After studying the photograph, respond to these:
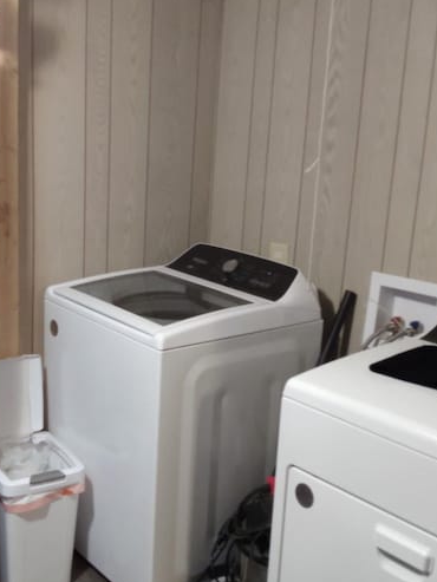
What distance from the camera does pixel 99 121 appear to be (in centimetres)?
257

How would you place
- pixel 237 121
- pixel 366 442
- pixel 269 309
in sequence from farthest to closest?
pixel 237 121
pixel 269 309
pixel 366 442

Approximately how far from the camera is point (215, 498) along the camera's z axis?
7.50 feet

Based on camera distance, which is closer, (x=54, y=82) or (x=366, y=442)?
(x=366, y=442)

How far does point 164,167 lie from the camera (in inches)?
109

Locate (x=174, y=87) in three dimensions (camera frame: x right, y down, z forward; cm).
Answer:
(-16, -73, 274)

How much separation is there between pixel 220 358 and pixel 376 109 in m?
0.91

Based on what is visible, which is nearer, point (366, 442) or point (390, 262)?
point (366, 442)

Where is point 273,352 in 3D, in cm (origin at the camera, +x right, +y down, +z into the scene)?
(17, 19, 231)

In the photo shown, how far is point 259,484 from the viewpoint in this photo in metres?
2.40

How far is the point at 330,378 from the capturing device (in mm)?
1701

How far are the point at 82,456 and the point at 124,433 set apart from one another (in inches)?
12.0

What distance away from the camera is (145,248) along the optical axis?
2.81 metres

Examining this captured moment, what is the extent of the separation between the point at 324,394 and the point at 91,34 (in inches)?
59.1

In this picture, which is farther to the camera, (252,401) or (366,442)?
(252,401)

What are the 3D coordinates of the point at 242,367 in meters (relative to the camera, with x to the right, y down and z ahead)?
(0.07, 0.23, 2.23)

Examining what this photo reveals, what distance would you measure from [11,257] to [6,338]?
0.87 ft

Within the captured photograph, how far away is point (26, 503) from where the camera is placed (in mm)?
2188

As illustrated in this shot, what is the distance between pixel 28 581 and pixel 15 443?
44cm

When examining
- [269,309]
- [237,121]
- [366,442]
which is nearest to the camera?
[366,442]

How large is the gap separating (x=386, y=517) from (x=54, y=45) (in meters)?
1.74

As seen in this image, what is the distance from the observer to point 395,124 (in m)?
2.32

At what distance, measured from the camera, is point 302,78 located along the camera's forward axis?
256 cm
